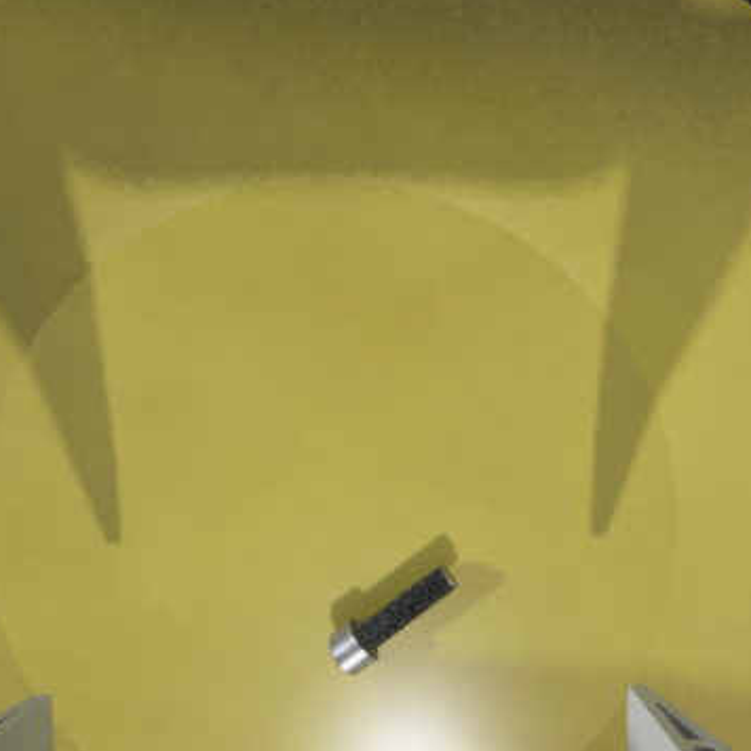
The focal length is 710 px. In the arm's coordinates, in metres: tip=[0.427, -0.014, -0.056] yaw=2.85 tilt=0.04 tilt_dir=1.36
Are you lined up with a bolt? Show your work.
Bolt: at (391, 617)
Where the gripper would land: (355, 658)
Offset right in the picture ≈ 0.007 m
Offset up in the picture ≈ 0.007 m
Picture right, in the arm's axes = (cos(yaw), sin(yaw)) = (cos(2.85), sin(2.85)) = (-0.958, 0.287)
Picture up, in the arm's axes = (-sin(yaw), cos(yaw)) = (-0.287, -0.958)
Move = offset right × picture right + offset up × picture up = 0.007 × (-0.958, 0.287) + 0.007 × (-0.287, -0.958) = (-0.009, -0.005) m
Target = tip + move = (0.427, -0.014) + (-0.009, -0.005) = (0.418, -0.019) m
Length of the move = √((-0.009)² + (-0.005)²) = 0.010 m
Lined up (within 0.02 m)? 0.010 < 0.02, so yes
